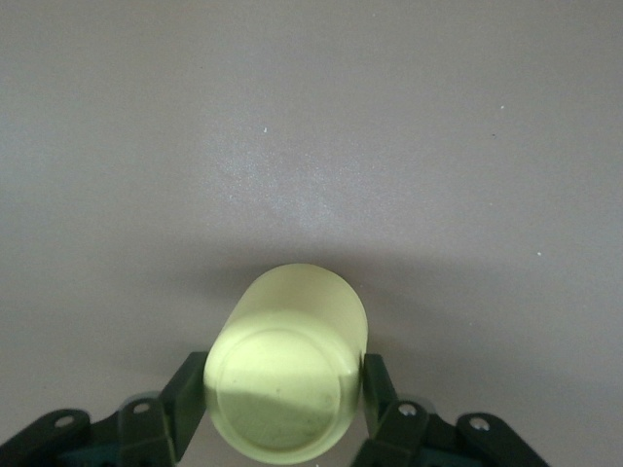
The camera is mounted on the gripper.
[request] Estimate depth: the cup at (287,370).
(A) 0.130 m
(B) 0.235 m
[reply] A
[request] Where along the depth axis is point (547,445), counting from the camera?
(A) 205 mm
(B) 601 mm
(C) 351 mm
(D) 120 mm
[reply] A
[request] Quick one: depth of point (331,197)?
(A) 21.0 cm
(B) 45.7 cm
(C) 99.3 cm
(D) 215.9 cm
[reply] A
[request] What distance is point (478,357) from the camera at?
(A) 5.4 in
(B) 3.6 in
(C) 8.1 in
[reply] C
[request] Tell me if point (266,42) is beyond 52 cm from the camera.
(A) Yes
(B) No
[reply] B
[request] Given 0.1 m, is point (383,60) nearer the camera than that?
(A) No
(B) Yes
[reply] A
